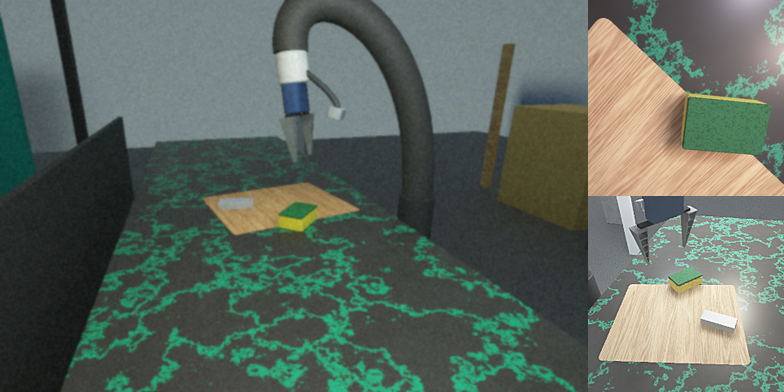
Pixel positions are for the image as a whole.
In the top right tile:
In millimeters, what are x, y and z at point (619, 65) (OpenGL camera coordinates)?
(-75, 36, -214)

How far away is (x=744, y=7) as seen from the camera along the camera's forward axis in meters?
0.218

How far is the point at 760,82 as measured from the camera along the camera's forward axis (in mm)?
232

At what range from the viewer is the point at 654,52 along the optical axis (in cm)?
21.6

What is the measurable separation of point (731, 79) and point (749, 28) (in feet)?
0.191

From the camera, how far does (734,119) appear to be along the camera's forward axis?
201 millimetres

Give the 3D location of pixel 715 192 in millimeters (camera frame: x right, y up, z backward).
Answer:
(39, -125, -249)

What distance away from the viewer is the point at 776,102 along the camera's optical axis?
238 mm

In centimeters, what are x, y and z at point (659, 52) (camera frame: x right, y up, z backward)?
(-3.0, 5.1, -21.7)

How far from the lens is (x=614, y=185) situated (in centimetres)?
23.5

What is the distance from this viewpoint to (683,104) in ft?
0.746

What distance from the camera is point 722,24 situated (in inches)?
8.60

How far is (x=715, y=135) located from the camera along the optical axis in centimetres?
20.2
